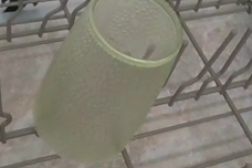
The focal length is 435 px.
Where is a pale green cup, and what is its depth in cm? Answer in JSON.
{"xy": [107, 74], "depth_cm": 24.1}
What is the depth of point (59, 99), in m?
0.280
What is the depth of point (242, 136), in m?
0.407
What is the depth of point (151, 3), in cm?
25.8
